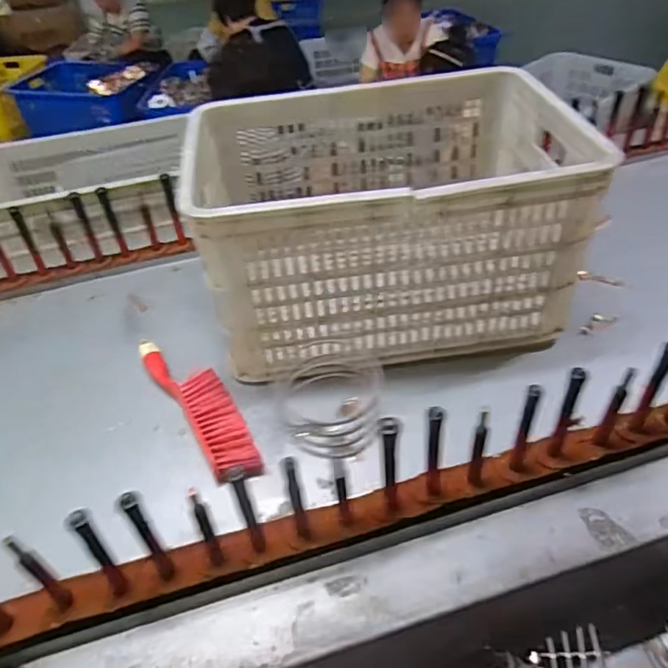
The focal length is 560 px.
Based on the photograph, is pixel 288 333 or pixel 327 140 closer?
pixel 288 333

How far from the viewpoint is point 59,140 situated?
134.7cm

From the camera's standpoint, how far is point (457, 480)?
0.638 metres

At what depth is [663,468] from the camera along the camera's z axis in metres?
0.657

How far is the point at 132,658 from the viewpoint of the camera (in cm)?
55.7

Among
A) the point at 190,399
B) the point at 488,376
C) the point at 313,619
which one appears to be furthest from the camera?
the point at 488,376

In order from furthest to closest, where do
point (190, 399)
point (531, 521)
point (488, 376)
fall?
point (488, 376), point (190, 399), point (531, 521)

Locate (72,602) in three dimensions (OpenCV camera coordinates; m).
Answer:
(-0.272, 0.278, 0.581)

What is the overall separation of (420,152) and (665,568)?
699 millimetres

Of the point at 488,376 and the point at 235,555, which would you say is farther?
the point at 488,376

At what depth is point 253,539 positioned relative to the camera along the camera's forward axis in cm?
59.2

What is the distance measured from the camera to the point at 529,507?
2.140ft

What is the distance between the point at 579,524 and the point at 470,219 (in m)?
0.369

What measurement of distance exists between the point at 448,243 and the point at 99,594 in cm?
55.6

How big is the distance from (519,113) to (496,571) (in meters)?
0.683

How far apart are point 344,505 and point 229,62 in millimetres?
1462

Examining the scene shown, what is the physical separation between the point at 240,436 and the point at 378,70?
2.119 m

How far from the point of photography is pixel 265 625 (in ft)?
1.849

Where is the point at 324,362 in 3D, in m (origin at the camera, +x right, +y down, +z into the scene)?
(-0.013, 0.040, 0.799)

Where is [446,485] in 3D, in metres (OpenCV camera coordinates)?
(0.129, 0.173, 0.637)

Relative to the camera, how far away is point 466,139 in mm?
934

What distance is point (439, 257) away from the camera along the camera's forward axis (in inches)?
27.69
